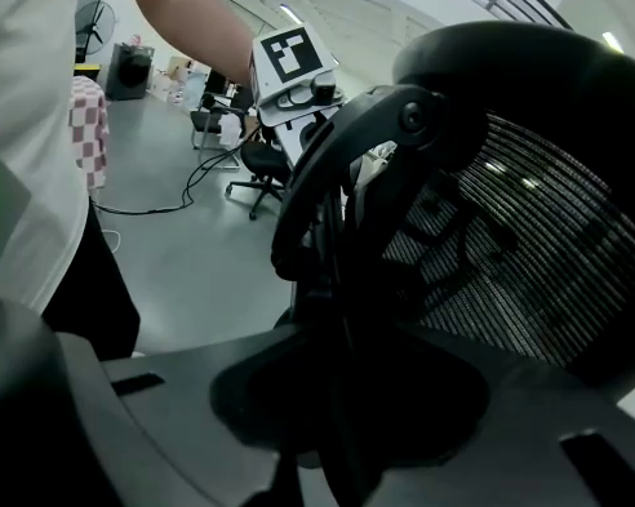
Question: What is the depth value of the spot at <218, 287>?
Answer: 1.15 m

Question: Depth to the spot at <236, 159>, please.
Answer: 2.17 m

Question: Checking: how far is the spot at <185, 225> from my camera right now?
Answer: 1.31 m

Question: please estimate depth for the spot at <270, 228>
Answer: 1.66 m

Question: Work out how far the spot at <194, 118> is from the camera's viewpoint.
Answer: 1.52 m

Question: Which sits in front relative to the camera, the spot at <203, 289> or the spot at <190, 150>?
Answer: The spot at <203, 289>

